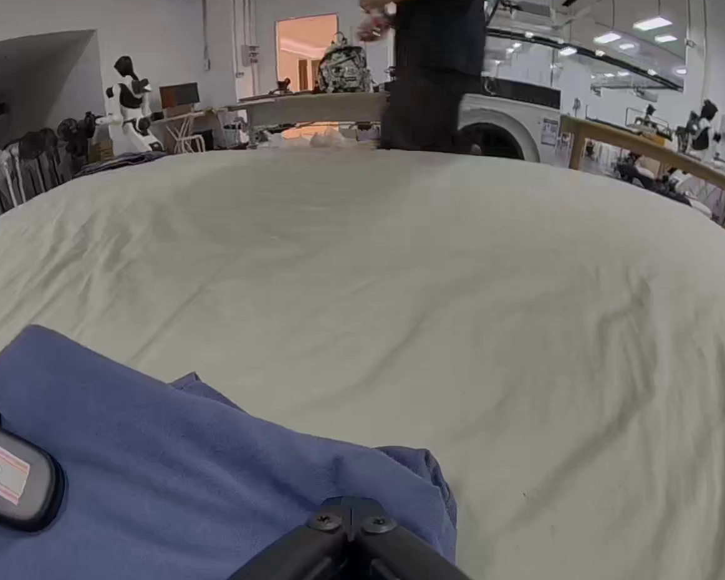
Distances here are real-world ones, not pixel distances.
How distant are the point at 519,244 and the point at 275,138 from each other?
1956 millimetres

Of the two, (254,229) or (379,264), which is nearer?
(379,264)

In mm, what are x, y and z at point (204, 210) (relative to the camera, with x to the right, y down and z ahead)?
(-208, -111, 439)

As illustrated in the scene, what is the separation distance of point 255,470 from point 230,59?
6.613 meters

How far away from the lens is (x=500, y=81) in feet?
3.940

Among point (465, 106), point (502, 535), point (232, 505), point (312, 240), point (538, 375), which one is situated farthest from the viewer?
point (465, 106)

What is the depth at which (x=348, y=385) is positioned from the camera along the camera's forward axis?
180 millimetres

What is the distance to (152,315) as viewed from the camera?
23.5 cm

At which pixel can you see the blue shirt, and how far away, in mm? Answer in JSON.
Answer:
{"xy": [165, 468], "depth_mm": 169}

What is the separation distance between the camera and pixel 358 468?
161mm

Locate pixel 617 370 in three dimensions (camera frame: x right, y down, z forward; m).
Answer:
(0.165, 0.045, 0.187)

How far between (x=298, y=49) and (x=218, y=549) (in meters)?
7.223

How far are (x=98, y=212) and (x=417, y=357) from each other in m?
0.570

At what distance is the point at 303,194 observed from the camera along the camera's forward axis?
484 millimetres

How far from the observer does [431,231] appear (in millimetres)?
366

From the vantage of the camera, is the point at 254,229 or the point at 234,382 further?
the point at 254,229

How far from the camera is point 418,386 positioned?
18.0 centimetres

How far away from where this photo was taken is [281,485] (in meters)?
0.164
